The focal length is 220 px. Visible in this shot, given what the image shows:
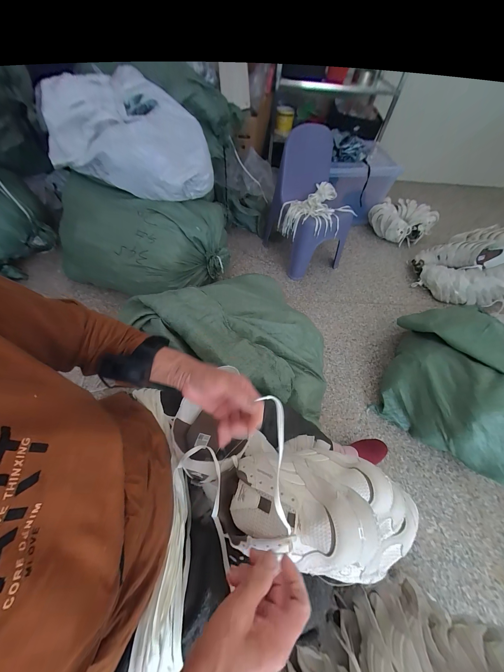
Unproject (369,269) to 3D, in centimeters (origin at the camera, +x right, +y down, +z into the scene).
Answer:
(70.0, -39.9, 134.0)

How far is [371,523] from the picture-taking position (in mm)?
276

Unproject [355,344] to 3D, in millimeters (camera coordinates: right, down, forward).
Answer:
(493, 41, 1069)

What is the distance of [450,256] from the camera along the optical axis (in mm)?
1222

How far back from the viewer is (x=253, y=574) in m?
0.242

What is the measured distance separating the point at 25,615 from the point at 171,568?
22.1cm

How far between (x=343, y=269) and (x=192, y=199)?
2.969 feet

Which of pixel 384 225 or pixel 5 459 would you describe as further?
pixel 384 225

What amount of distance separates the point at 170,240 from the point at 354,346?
3.097 feet

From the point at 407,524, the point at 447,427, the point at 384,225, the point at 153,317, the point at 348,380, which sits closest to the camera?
the point at 407,524

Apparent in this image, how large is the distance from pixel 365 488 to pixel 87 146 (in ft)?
4.682

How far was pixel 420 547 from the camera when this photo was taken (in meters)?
0.688

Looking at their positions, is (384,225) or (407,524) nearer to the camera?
(407,524)

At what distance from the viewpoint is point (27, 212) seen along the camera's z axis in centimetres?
114.8

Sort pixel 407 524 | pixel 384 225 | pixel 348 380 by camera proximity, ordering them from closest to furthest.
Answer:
pixel 407 524, pixel 348 380, pixel 384 225

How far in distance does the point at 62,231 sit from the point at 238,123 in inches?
47.05

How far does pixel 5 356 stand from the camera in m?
0.193

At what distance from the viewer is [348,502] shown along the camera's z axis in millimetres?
295

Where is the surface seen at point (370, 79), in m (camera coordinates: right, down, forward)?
(0.657, -1.420, 1.239)

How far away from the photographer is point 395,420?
0.858 metres

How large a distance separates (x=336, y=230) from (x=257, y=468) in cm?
109.7

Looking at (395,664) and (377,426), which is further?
(377,426)

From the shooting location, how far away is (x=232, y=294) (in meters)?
0.824
